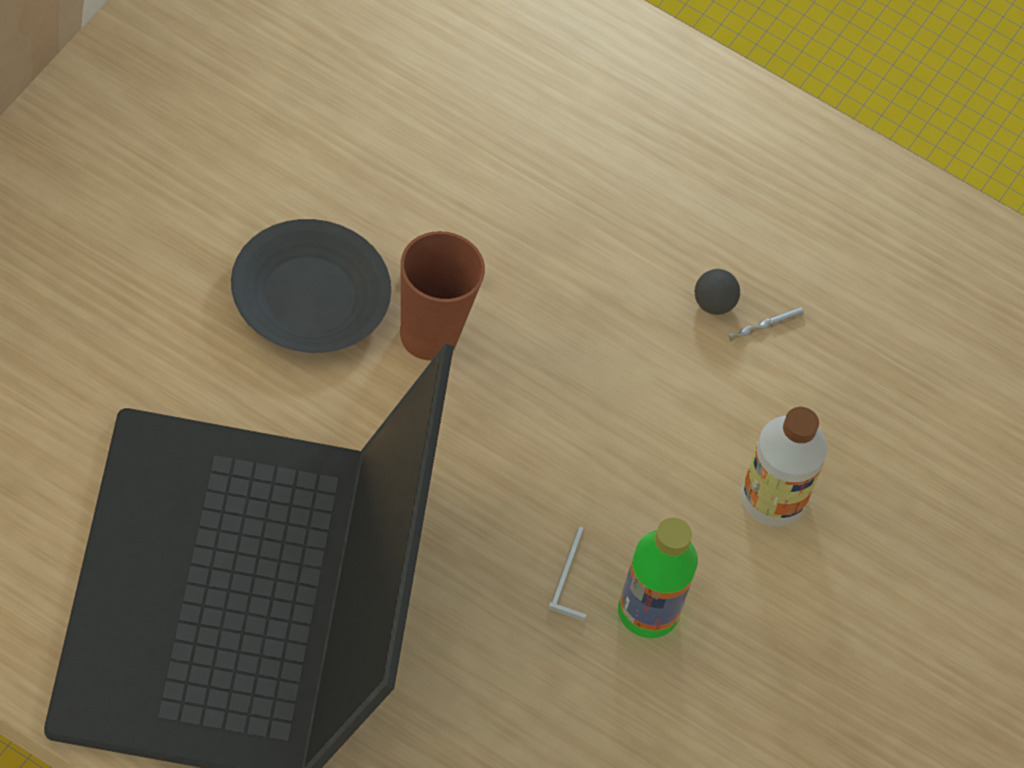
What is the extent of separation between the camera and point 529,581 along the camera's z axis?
3.136 m

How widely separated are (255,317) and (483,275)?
0.720ft

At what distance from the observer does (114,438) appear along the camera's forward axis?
314.6 centimetres

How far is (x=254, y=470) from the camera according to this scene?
10.325 feet

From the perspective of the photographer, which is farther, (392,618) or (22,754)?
(22,754)

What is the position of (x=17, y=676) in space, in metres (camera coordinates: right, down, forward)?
(-0.419, 0.248, 3.024)

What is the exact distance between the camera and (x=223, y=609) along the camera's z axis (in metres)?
3.069

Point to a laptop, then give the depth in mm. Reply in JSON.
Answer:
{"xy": [245, 588], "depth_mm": 3082}

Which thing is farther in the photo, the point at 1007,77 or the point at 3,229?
the point at 1007,77

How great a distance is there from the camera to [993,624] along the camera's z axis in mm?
3173

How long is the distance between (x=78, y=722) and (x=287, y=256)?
0.516 meters

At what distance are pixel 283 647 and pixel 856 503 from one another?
1.791 ft

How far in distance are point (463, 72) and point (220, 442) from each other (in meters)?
0.489

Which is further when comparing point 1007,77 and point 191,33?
point 1007,77

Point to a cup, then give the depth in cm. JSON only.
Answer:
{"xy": [437, 291], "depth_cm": 324.5}

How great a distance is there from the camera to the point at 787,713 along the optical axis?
3.099 metres

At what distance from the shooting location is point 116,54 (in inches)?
133.25

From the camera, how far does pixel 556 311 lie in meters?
3.292

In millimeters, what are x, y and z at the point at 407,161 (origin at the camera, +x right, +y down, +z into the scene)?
(-98, -210, 3361)
